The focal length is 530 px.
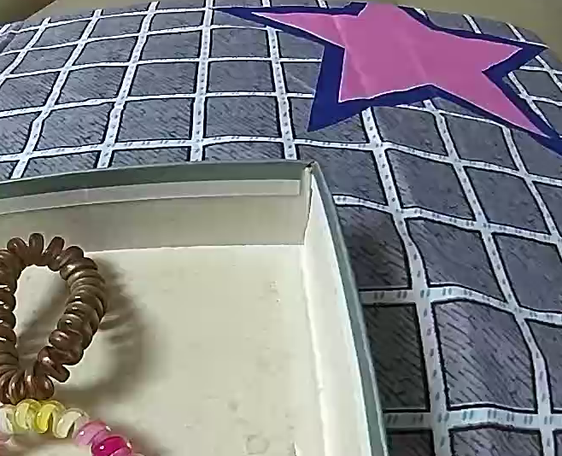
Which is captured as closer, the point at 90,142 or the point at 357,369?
the point at 357,369

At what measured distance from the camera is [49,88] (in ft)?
0.881

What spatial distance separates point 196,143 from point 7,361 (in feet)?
0.419

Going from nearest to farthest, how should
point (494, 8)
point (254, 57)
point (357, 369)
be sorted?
point (357, 369) → point (254, 57) → point (494, 8)

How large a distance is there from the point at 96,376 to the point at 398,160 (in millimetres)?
156

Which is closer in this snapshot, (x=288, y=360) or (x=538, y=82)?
(x=288, y=360)

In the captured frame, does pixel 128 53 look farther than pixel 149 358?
Yes

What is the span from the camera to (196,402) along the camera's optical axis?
13.8 centimetres

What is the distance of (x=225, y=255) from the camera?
0.177 m

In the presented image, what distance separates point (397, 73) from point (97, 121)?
0.551 ft

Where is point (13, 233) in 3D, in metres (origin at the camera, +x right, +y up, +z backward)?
(-0.090, 0.002, -0.163)

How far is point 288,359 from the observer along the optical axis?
0.151 meters

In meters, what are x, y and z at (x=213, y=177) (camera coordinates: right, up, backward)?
(-0.020, 0.016, -0.163)

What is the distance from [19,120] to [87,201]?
11.9cm

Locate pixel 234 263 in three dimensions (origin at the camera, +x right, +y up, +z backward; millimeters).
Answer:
(-16, -12, -175)

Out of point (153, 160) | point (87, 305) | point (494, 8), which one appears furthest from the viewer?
point (494, 8)

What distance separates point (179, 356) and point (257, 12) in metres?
0.275

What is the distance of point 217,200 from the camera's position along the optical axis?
0.549 ft

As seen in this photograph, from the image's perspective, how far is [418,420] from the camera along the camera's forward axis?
0.464 feet

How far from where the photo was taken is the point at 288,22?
33.5cm

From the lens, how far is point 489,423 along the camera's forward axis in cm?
14.0

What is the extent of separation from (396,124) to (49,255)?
17.1 cm

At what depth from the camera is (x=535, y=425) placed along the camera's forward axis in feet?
0.470
